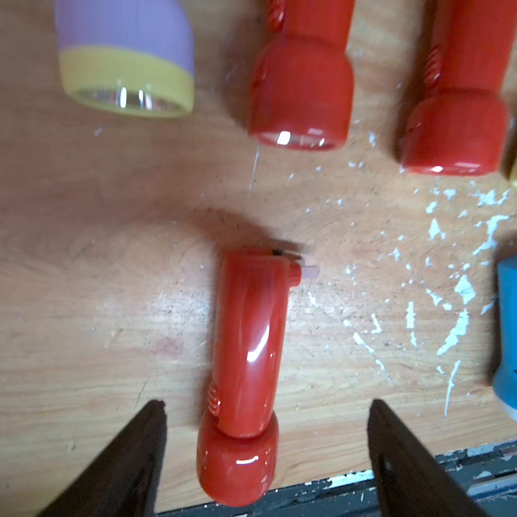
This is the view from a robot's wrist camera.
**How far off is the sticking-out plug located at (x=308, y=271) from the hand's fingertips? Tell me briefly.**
Measured at the fingertips, my distance to the sticking-out plug located at (x=308, y=271) is 9.4 centimetres.

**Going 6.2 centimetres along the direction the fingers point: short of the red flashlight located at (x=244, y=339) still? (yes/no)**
no

